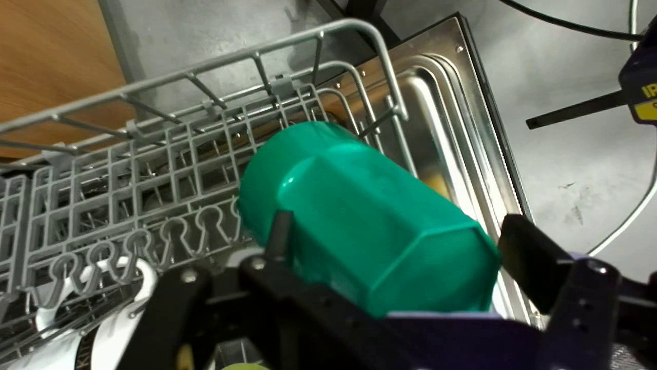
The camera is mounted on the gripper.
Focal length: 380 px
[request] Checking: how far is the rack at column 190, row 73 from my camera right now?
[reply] Maybe 171 mm.
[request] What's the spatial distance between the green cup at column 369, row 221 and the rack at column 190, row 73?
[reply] Looks like 106 mm.
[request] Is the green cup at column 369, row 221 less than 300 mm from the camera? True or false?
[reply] True.
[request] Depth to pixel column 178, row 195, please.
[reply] Looks like 212 mm.
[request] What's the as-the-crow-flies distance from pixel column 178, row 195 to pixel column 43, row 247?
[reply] The distance is about 74 mm.
